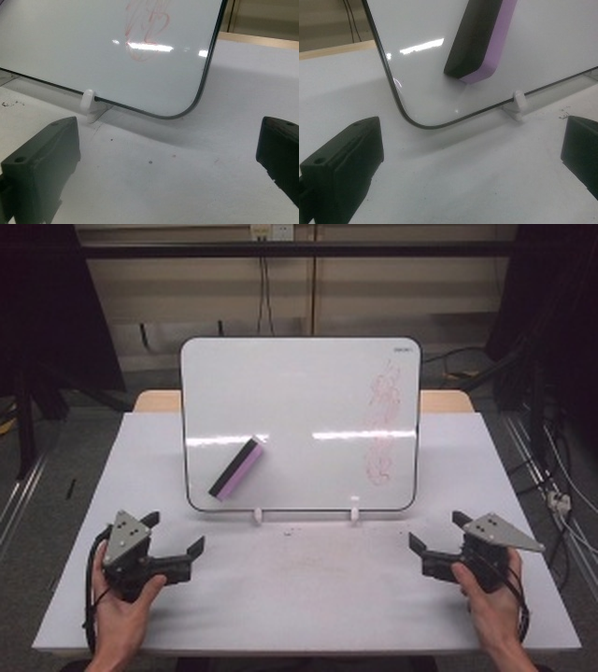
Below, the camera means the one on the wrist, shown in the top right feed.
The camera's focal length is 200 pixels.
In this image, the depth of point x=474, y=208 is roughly 0.159 meters.
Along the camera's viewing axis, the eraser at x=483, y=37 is 0.157 meters out.
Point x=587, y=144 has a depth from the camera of 0.078 meters.
